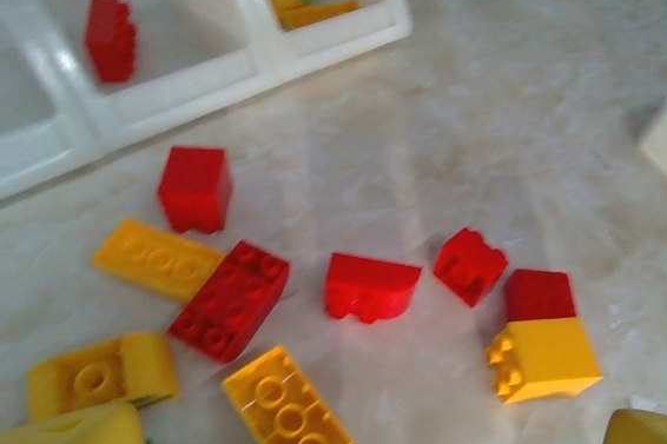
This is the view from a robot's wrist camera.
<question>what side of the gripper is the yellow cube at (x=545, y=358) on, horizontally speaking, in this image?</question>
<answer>right</answer>
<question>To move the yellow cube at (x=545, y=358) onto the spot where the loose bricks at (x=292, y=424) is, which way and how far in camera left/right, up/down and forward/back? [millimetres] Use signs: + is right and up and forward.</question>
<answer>-116, -26, -13</answer>
